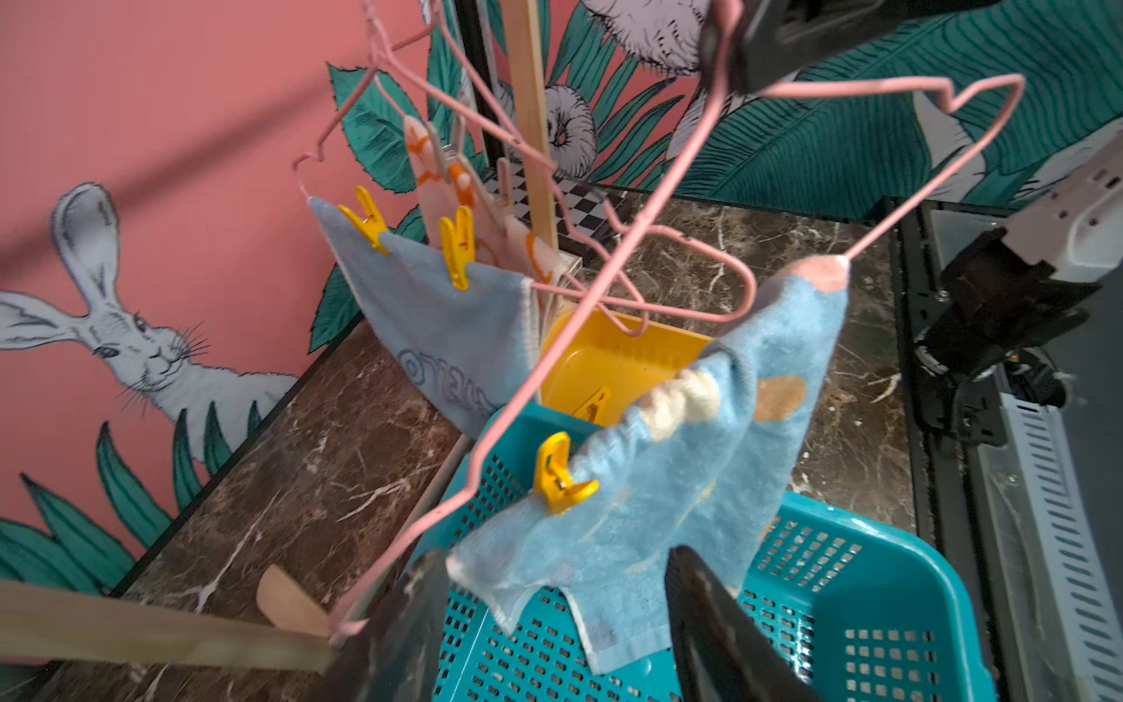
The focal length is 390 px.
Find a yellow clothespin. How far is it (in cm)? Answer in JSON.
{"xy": [555, 486], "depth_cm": 17.0}
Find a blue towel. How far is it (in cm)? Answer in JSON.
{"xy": [692, 464], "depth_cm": 20.7}
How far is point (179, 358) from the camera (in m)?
0.439
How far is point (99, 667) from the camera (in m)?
0.370
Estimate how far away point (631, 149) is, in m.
0.768
